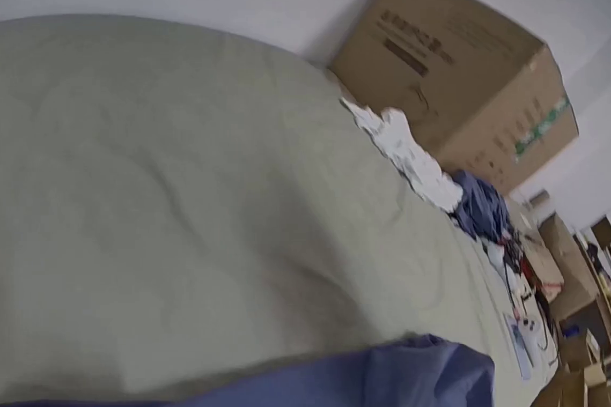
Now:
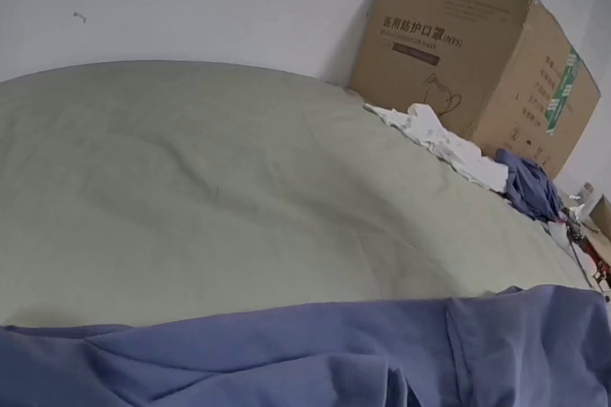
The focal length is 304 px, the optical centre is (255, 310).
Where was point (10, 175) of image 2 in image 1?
[6, 195]
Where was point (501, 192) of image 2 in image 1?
[451, 212]
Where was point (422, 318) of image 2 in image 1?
[346, 369]
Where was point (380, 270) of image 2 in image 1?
[325, 318]
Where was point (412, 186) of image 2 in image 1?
[367, 217]
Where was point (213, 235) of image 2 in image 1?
[204, 290]
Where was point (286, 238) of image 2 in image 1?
[258, 291]
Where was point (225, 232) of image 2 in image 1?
[213, 287]
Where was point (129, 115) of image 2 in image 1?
[115, 114]
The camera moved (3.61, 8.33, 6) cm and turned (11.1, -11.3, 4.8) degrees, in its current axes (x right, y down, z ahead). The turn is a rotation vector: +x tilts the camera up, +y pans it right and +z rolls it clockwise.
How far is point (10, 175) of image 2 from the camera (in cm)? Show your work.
In image 1: (6, 195)
Lens distortion: too large to triangulate
Estimated depth ≈ 20.5 cm
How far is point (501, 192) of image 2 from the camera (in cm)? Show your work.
In image 1: (451, 212)
Lens distortion: too large to triangulate
Estimated depth ≈ 46.8 cm
